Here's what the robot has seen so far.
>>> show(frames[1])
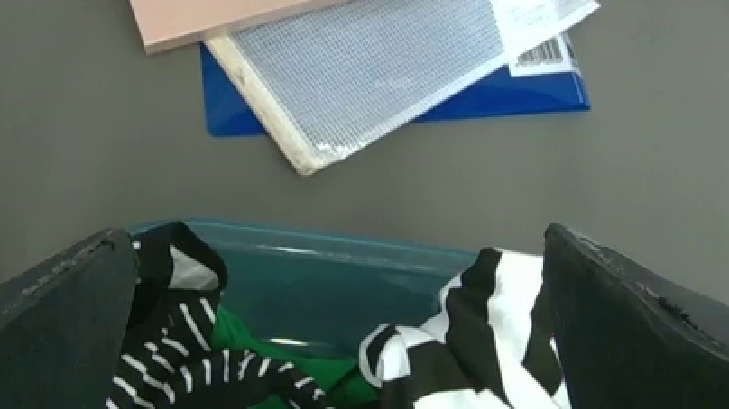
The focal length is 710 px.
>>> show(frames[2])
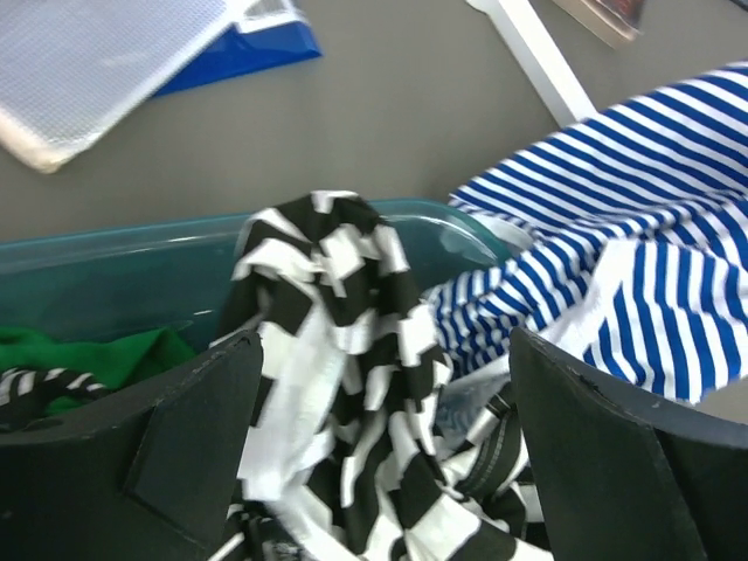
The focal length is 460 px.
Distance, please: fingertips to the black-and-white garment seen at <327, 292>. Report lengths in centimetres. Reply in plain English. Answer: My estimate: 5.4 cm.
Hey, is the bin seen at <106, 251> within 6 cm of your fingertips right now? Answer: no
